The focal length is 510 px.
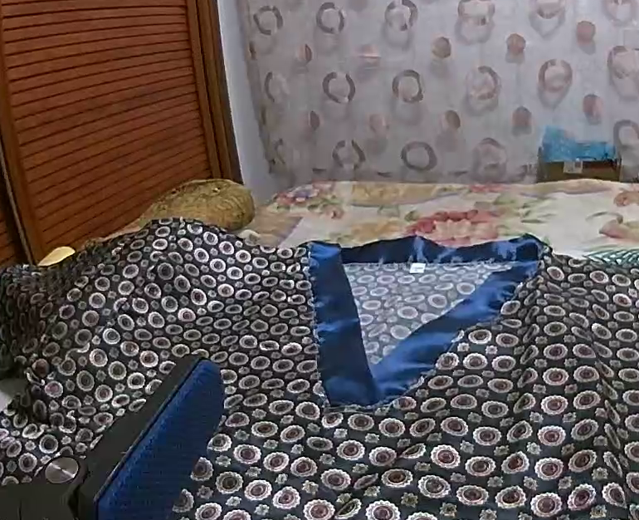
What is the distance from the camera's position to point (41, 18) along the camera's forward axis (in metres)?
0.891

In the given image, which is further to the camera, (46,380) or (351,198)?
(351,198)

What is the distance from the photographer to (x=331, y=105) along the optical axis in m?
2.298

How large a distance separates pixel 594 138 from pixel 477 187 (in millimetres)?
800

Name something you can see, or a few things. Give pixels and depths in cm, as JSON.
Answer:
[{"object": "floral bedspread", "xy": [487, 213], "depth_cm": 131.2}]

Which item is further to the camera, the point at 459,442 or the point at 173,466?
the point at 459,442

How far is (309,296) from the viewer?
479 millimetres

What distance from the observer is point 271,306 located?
0.470 metres

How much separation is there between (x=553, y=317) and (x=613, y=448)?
0.453 ft

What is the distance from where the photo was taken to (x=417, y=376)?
345mm

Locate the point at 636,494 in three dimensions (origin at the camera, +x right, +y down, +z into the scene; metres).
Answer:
(0.147, 0.121, 0.201)

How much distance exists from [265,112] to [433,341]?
7.370 feet

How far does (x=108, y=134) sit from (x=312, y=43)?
4.495ft

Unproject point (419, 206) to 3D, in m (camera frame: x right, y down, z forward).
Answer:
(0.281, -0.151, 1.441)

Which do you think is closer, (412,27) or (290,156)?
(412,27)

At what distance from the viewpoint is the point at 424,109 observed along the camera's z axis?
6.998 feet

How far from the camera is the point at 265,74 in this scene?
2376 mm

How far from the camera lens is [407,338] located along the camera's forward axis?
0.391m
